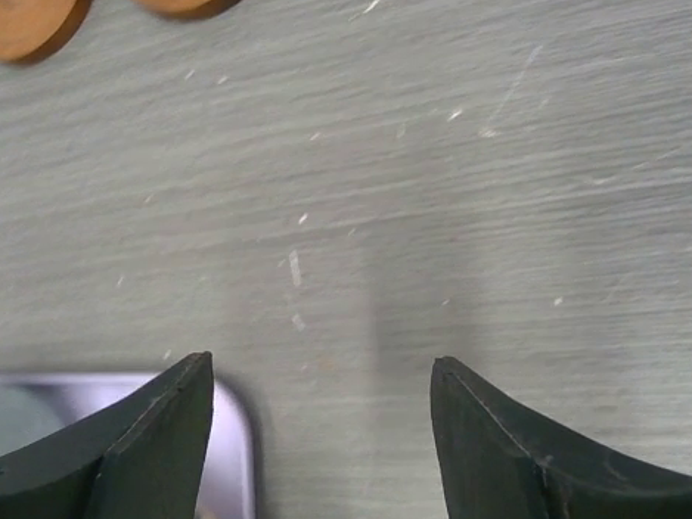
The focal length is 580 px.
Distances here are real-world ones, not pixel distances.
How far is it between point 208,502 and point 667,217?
0.248 meters

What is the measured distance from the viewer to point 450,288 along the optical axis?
26.4 centimetres

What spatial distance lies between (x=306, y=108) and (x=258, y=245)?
0.073 meters

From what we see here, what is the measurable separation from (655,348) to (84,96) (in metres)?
0.328

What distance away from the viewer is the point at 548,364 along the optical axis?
9.72 inches

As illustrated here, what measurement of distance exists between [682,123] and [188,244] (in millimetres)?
236

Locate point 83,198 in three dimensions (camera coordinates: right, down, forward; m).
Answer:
(-0.153, -0.036, 0.334)

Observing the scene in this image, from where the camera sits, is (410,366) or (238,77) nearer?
(410,366)

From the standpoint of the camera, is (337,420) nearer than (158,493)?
No

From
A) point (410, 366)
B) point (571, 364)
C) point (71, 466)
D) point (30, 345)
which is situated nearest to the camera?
point (71, 466)

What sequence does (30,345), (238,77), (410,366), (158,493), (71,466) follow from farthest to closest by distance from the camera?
1. (30,345)
2. (238,77)
3. (410,366)
4. (158,493)
5. (71,466)

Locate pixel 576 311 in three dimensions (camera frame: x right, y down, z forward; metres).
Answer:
(0.097, 0.022, 0.246)

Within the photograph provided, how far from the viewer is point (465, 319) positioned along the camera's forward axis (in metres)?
0.260

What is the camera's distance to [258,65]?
308 millimetres

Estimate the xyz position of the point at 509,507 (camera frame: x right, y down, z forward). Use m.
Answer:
(0.024, 0.037, 0.084)

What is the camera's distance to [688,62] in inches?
9.65

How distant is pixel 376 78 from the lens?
0.940ft

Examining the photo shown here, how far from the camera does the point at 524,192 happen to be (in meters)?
0.259

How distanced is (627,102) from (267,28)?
178 millimetres

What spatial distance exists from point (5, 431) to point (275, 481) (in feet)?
0.428

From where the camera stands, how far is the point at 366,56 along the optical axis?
29.0cm

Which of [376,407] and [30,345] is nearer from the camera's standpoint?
[376,407]

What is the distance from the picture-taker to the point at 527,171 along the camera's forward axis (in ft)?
0.852
